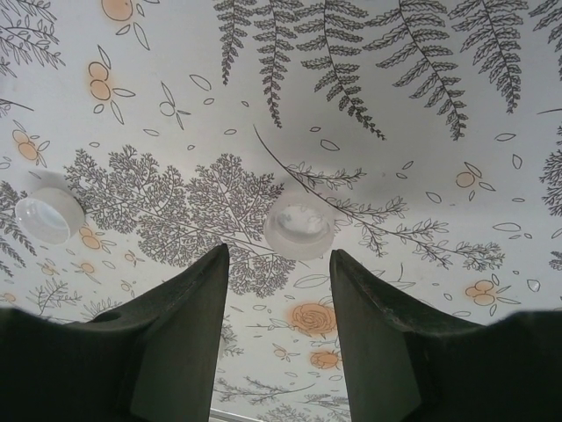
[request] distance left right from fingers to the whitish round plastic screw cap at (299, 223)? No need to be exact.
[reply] Roughly 1 cm right.
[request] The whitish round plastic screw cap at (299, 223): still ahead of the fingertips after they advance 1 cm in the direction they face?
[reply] yes
